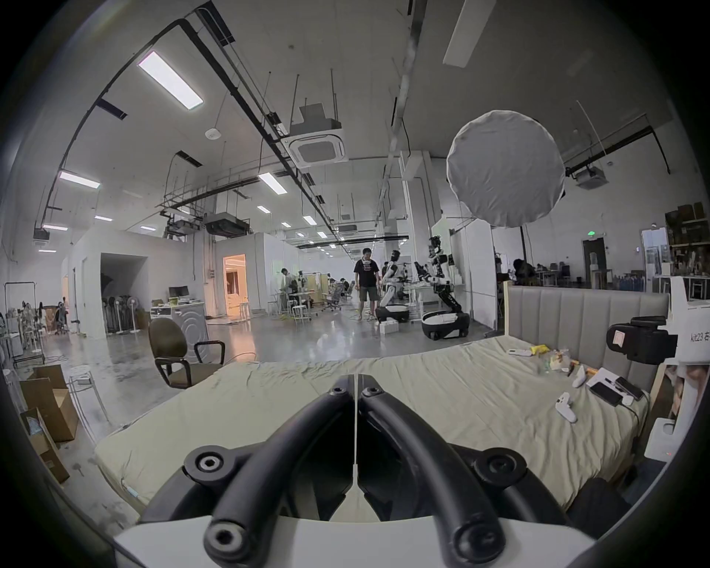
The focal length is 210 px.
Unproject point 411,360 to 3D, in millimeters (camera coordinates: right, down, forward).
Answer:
(324, 435, 1134)

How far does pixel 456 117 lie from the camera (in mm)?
4072

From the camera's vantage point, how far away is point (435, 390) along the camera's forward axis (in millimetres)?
775

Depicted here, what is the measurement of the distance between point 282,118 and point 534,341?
6.439 meters

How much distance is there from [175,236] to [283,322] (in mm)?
5622

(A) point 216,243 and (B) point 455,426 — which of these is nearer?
(B) point 455,426

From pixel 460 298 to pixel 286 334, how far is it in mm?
3797

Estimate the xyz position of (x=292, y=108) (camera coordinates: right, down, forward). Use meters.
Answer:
(-1.507, -4.253, 3.755)

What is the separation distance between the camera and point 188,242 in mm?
6337

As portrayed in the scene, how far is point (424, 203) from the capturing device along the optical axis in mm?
6266

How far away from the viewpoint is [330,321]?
17.543ft

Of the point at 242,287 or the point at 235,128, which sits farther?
the point at 242,287

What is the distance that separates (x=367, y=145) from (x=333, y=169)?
5.658ft

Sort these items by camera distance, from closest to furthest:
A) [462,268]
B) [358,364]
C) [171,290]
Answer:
[358,364]
[462,268]
[171,290]

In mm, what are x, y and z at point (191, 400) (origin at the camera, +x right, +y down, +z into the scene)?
(-769, 544, 693)

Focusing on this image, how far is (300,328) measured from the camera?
4.770 m

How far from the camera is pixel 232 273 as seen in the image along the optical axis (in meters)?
7.194

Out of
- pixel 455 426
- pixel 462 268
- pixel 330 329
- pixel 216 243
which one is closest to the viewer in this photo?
pixel 455 426

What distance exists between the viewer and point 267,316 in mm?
6686

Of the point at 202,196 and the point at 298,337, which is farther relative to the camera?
the point at 202,196

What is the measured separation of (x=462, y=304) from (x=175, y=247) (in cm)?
914.6

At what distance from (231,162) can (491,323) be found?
26.404ft

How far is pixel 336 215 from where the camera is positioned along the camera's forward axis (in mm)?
8595
